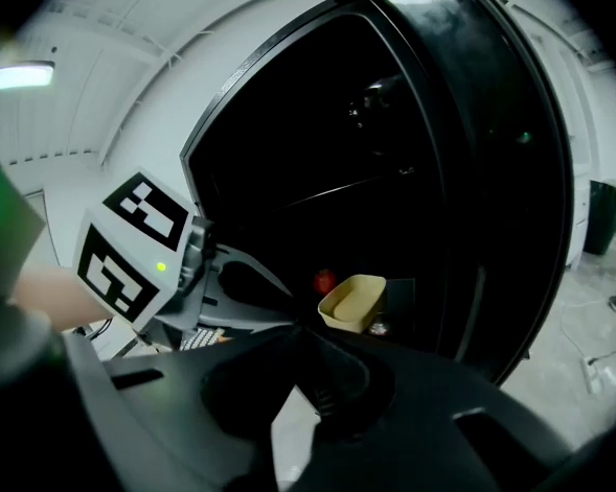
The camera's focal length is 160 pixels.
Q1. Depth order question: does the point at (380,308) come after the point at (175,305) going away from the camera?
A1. Yes.

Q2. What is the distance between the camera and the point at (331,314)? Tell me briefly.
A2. Close to 13.5 in.

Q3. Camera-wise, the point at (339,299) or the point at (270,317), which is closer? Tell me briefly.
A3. The point at (270,317), I think.

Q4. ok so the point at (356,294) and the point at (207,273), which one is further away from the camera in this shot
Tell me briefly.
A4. Looks like the point at (356,294).

